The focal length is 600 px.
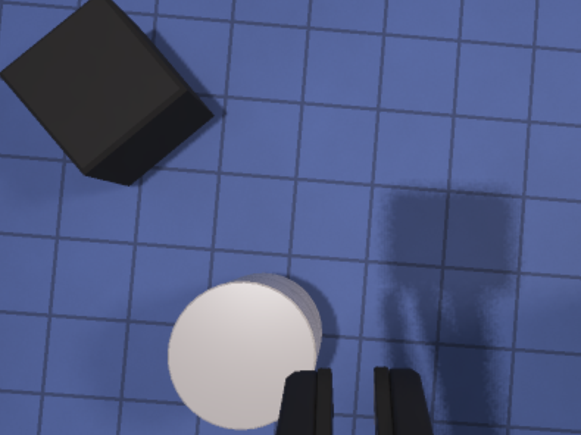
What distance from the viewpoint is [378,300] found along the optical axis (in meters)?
0.219

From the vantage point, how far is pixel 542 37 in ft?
0.709

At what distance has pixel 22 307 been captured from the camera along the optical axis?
231 mm

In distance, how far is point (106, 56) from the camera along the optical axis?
0.620 ft

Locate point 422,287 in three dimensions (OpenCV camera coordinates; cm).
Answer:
(4.9, 2.6, 21.7)

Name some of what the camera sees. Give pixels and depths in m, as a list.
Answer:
- cylinder (243, 349): 0.178 m
- block (106, 93): 0.188 m

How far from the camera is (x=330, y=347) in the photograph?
220 mm

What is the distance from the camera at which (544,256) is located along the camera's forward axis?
21.3cm

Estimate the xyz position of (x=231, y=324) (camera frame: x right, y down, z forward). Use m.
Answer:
(-0.017, 0.031, 0.178)

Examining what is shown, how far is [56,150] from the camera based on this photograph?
23.2cm

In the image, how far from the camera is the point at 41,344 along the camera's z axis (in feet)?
0.754
